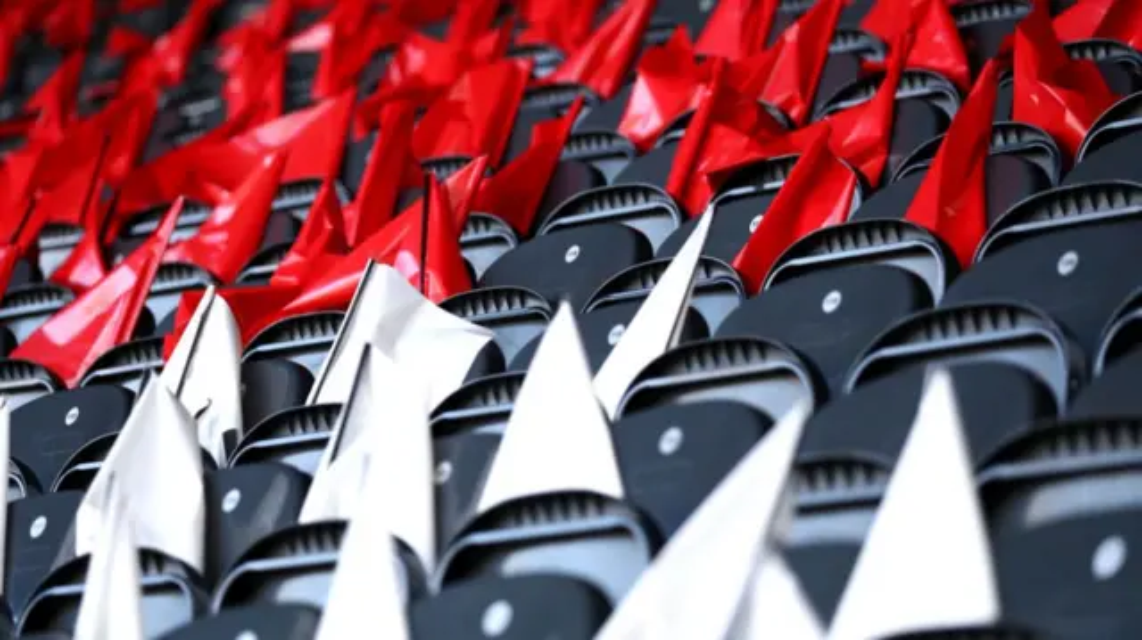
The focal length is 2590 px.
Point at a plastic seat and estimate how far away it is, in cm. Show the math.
Location: (830, 314)
Endpoints: (719, 336), (930, 293)
Span in pixels = √((930 - 719)² + (336 - 293)²) = 215 px
Physical span ≈ 41.0 cm
Depth = focal length · physical span / span in pixels = 2590 · 41.0 / 215 = 493.9 cm
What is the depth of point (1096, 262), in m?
4.730
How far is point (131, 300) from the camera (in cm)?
630.8
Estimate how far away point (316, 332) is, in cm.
585.3
